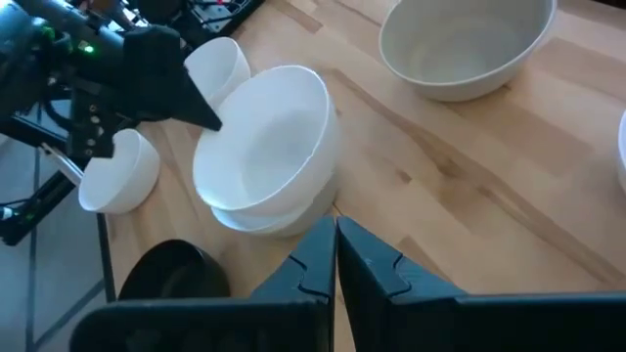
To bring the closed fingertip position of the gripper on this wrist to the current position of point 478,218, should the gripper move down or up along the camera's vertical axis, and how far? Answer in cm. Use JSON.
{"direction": "down", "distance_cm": 2.4}

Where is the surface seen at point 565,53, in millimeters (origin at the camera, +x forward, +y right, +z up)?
(335, 271, 130)

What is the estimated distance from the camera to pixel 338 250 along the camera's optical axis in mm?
94

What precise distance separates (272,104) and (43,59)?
0.632 ft

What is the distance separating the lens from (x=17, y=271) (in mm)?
2467

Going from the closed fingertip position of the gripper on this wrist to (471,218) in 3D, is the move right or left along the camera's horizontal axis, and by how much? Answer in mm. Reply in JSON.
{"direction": "right", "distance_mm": 148}

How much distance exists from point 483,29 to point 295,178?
12.36 inches

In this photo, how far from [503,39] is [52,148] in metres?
0.802

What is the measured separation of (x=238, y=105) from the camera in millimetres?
351

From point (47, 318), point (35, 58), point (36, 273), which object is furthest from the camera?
point (36, 273)

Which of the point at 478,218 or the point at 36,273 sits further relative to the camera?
the point at 36,273

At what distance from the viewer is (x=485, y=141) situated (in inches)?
13.28

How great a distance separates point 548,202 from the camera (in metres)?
0.288

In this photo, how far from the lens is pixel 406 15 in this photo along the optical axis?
15.50 inches

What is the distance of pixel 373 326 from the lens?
70mm

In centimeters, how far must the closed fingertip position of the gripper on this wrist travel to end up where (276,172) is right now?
23.4

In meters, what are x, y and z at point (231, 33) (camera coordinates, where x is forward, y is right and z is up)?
(0.677, -0.172, 0.303)

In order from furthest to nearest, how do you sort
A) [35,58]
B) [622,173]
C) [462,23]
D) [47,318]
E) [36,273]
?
[36,273]
[47,318]
[462,23]
[622,173]
[35,58]

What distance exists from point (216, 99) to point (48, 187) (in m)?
0.560

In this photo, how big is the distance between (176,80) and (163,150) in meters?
0.381

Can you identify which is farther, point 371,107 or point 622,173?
point 371,107

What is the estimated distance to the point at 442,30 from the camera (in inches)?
16.13

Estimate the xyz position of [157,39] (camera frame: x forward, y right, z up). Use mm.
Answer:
(246, -120, 106)

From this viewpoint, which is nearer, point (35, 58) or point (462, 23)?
point (35, 58)

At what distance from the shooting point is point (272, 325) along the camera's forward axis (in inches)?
1.36

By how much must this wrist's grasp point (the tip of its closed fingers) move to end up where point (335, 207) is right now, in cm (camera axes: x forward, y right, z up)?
(28.0, 1.9, -2.1)

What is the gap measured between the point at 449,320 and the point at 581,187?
32.8 centimetres
